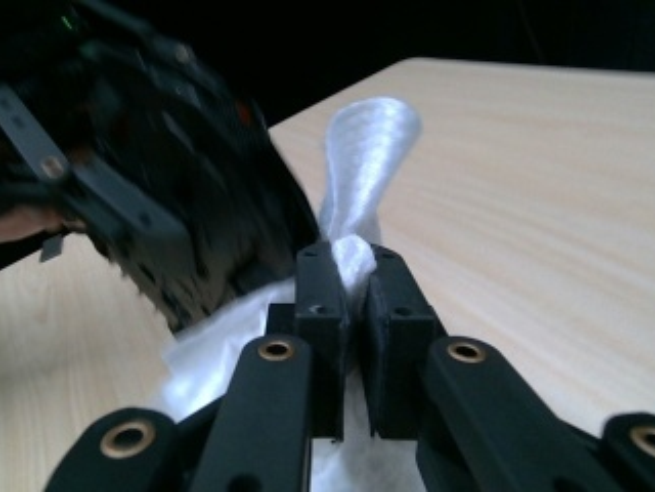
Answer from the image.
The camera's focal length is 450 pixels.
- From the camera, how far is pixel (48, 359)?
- 0.304 m
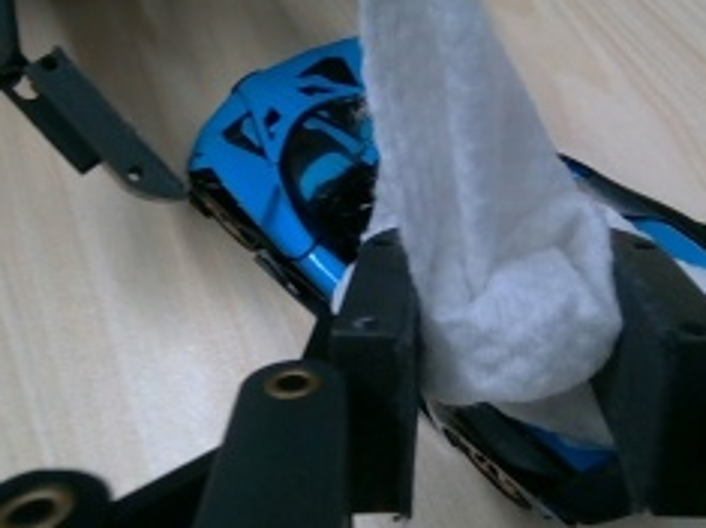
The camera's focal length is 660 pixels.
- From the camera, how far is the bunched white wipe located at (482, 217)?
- 0.087 m
